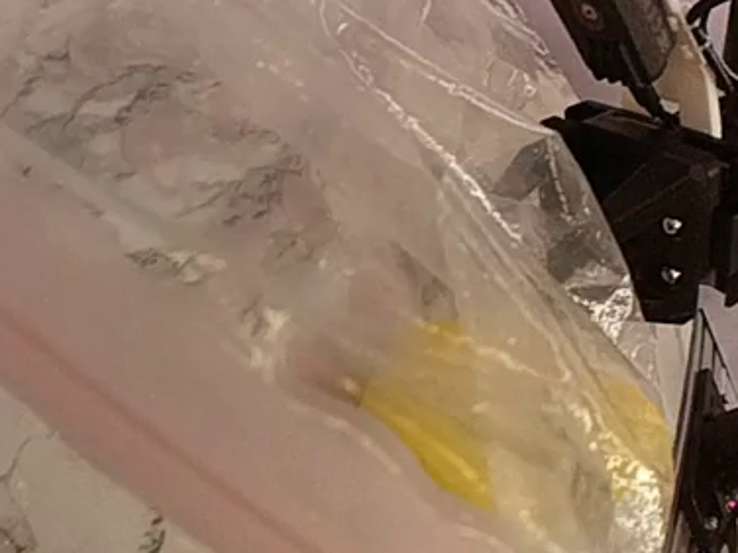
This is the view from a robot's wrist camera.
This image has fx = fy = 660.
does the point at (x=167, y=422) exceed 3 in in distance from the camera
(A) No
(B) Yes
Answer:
(B) Yes
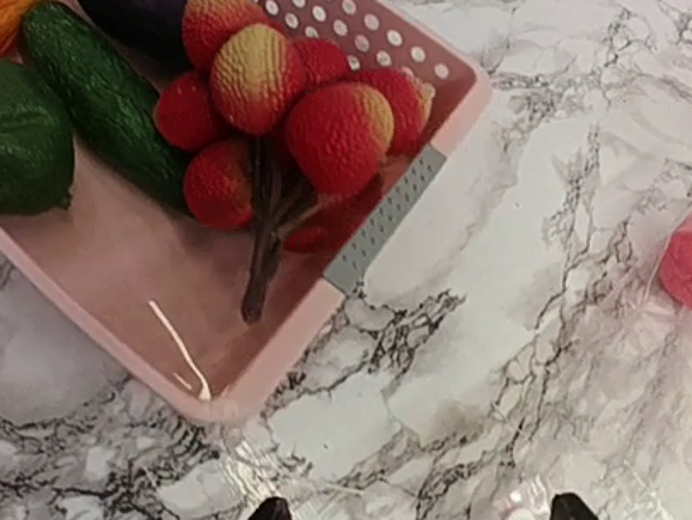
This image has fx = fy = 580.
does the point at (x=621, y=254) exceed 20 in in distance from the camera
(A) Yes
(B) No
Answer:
(B) No
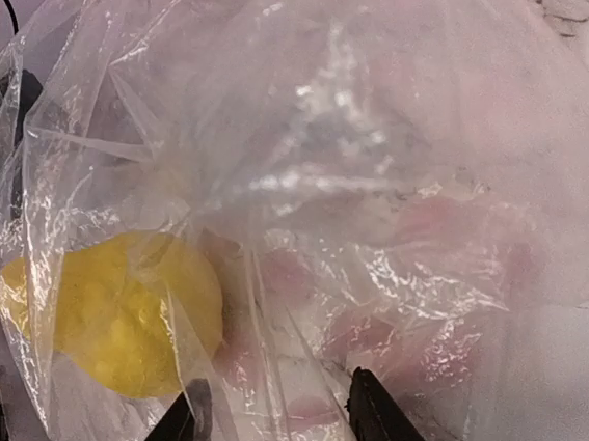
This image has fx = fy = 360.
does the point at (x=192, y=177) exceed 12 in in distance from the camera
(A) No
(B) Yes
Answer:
(A) No
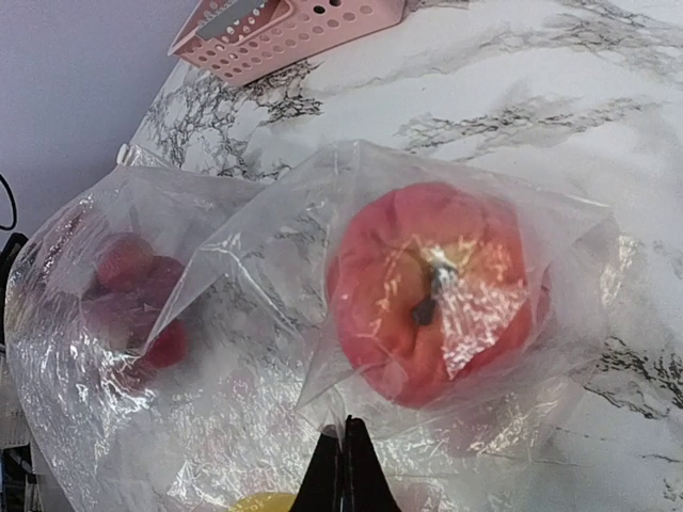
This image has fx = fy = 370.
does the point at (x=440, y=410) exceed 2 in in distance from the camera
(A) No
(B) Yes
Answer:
(B) Yes
